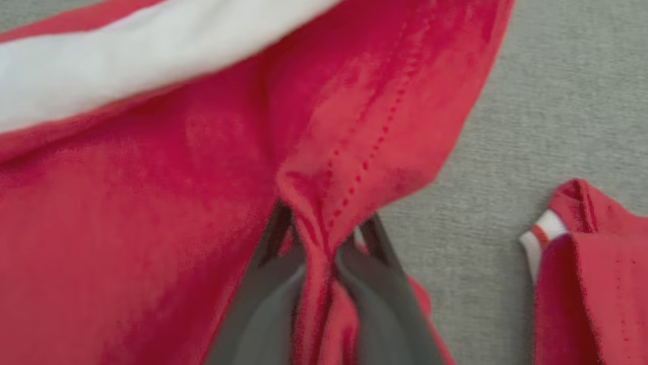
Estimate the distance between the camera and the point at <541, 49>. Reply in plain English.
It's 20.4 centimeters away.
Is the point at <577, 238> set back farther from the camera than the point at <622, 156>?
No
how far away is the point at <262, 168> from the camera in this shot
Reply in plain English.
Somewhere near 14.0 centimeters.
